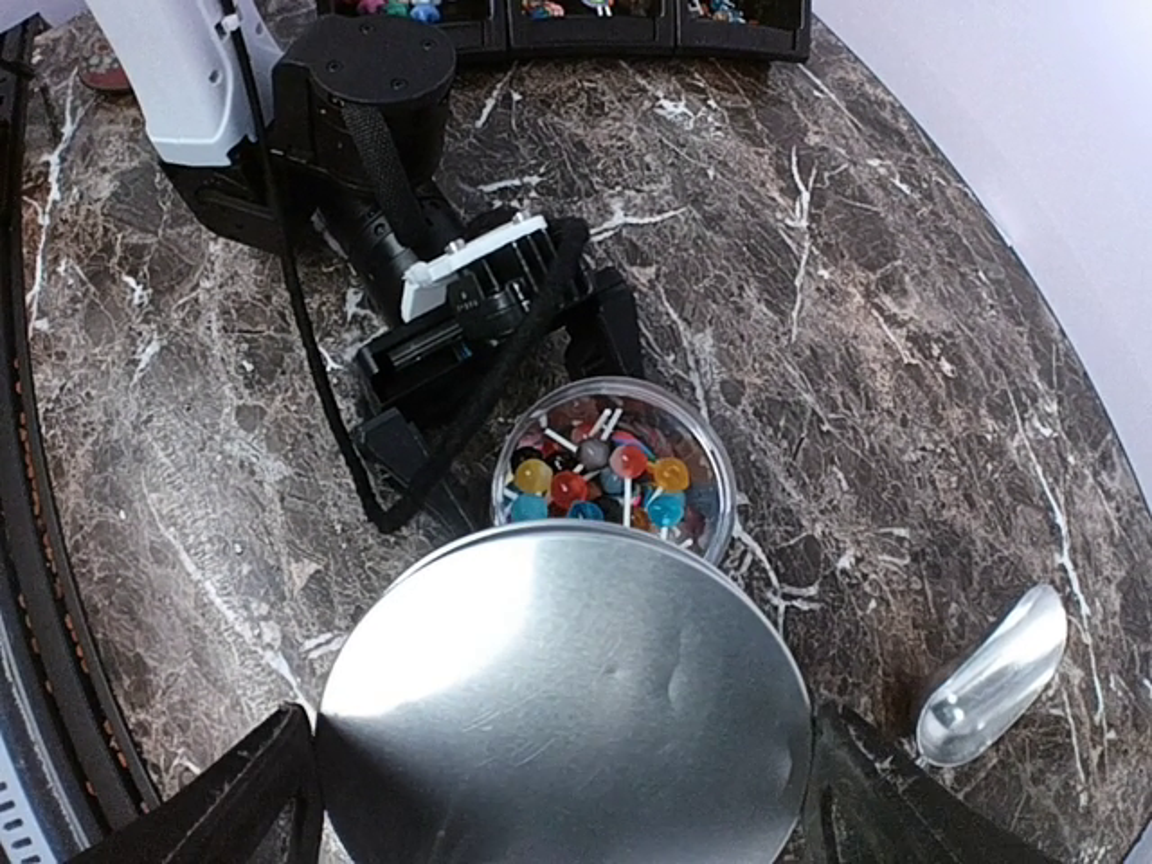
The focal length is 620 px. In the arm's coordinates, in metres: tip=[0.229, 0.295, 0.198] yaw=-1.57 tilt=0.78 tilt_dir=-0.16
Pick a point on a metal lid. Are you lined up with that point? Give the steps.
Metal lid: at (562, 692)
Going straight down, the gripper lands at: (561, 746)
Error right in the picture ~ -0.001 m
Error up in the picture ~ 0.010 m
Picture right, in the arm's axes = (cos(yaw), sin(yaw)) = (cos(-1.57), sin(-1.57)) = (0.001, -1.000)
Picture up, in the arm's axes = (-sin(yaw), cos(yaw)) = (1.000, 0.001)
Move = error right * picture right + error up * picture up = -0.001 * (0.001, -1.000) + 0.010 * (1.000, 0.001) = (0.010, 0.001) m
Target = tip + move = (0.229, 0.295) + (0.010, 0.001) = (0.239, 0.296) m
Length of the move = sqrt(0.010**2 + 0.001**2) = 0.010 m
Lined up (within 0.02 m)? 0.010 < 0.02, so yes
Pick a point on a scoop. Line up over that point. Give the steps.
Scoop: at (998, 679)
Going straight down, the gripper lands at: (561, 746)
Error right in the picture ~ 0.254 m
Error up in the picture ~ -0.023 m, ignoring height (the point only appears above the landing spot because of the viewpoint)
Picture right, in the arm's axes = (cos(yaw), sin(yaw)) = (cos(-1.57), sin(-1.57)) = (0.001, -1.000)
Picture up, in the arm's axes = (-sin(yaw), cos(yaw)) = (1.000, 0.001)
Move = error right * picture right + error up * picture up = 0.254 * (0.001, -1.000) + (-0.023) * (1.000, 0.001) = (-0.023, -0.254) m
Target = tip + move = (0.229, 0.295) + (-0.023, -0.254) = (0.206, 0.041) m
Length of the move = sqrt((-0.023)**2 + (-0.254)**2) = 0.255 m
Lined up before moving (within 0.02 m)? 0.255 >= 0.02, so no
